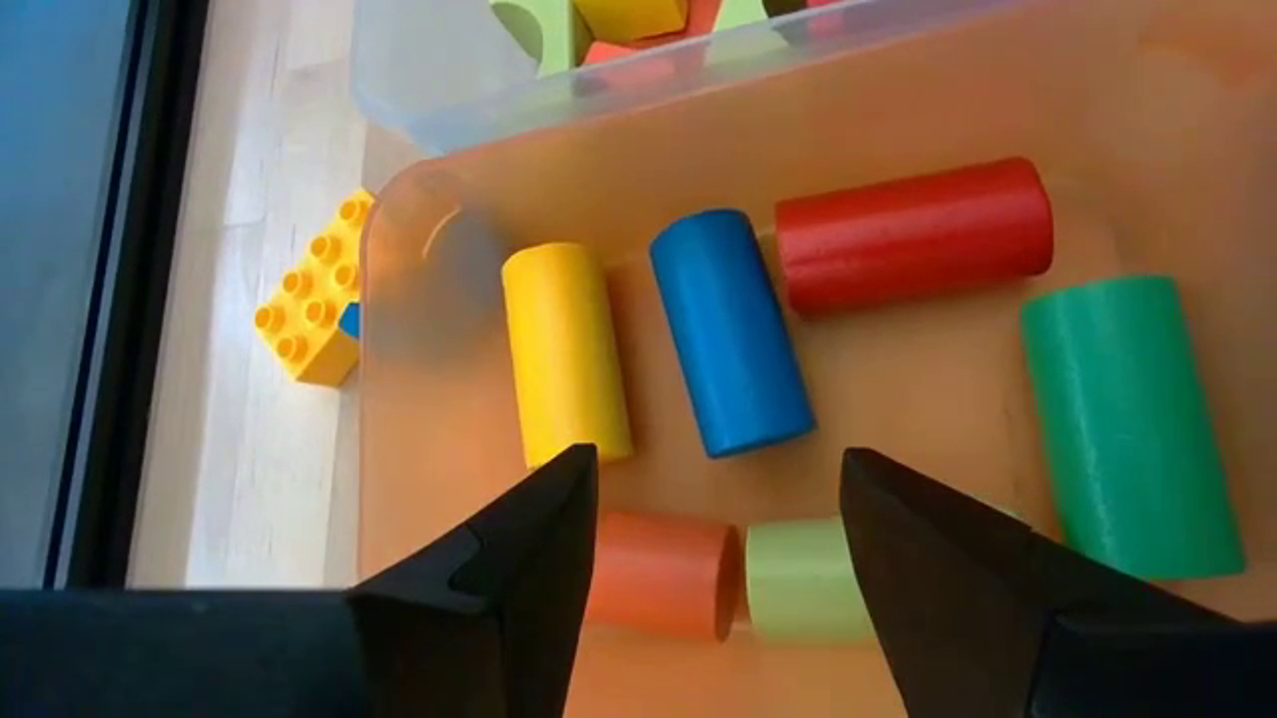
**Tell me the width of the blue bar at x=743, y=375 in the real world. Report lengths in m. Digits only.**
0.027

**How much length does the blue bar at x=743, y=375 have? Report lengths in m. Digits only.**
0.061

**Looking at this photo, what's the depth of the blue bar at x=743, y=375? Report lengths in m. Digits only.**
0.157

